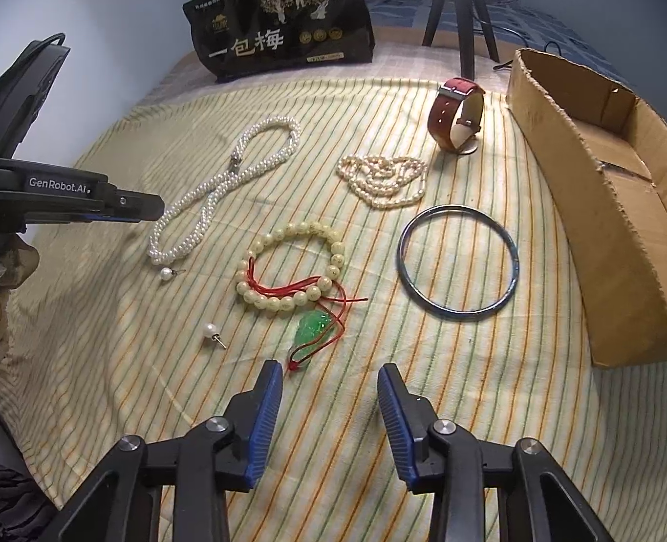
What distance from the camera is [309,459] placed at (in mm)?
117

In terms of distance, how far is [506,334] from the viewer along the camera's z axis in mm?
129

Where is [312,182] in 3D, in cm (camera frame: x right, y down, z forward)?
(-1.4, -6.1, 20.1)

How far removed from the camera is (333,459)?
0.116 metres

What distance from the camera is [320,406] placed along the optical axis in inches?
5.08

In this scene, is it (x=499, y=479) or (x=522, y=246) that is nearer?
(x=499, y=479)

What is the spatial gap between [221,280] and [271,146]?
127mm

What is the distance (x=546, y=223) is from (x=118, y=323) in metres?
0.298

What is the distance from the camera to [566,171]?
13.1 cm

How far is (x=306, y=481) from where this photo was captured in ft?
0.366

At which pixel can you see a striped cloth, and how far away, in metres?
(340, 455), 0.116 metres

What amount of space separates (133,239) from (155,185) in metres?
0.062

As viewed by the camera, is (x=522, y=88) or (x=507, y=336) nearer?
(x=507, y=336)

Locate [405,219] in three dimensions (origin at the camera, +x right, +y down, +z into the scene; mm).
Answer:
(42, -30, 172)

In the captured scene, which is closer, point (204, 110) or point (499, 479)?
point (499, 479)

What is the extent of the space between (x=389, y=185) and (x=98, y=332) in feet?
0.771

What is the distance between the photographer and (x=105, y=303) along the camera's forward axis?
18.5 centimetres

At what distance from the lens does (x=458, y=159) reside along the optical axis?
19.4cm
